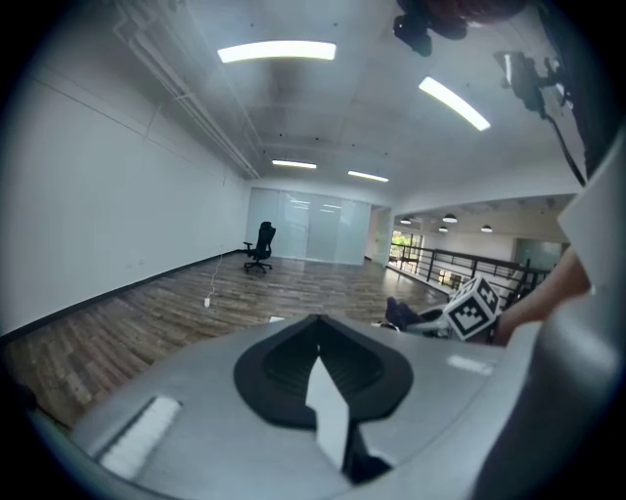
Tell me which of the spot at (328, 229) and the spot at (192, 308) sits nearer to the lens. Answer in a sentence.
It looks like the spot at (192, 308) is nearer.
how far away is the spot at (240, 235) from the camera in this shot
Measure in centimetres. Tell me briefly.
Maybe 440 cm.
I need to know which of the spot at (225, 216) and the spot at (347, 124) is farther from the camera. Answer in a sentence.
That would be the spot at (225, 216).
camera to the spot at (346, 287) distance pls
Measure in centimetres. Tell me briefly.
272 cm.
Distance of the spot at (188, 243) from the lens (centimetres)? Tell me briefly.
235 cm.
Between the spot at (188, 243) and the spot at (192, 308), how far is it (centimetres)? Tell me briefly.
Roughly 160 cm in a straight line.
Tell me the distance between the spot at (240, 235) and the spot at (346, 287). Measure in centimetres. Answer in a sentence.
I'd say 357 cm.
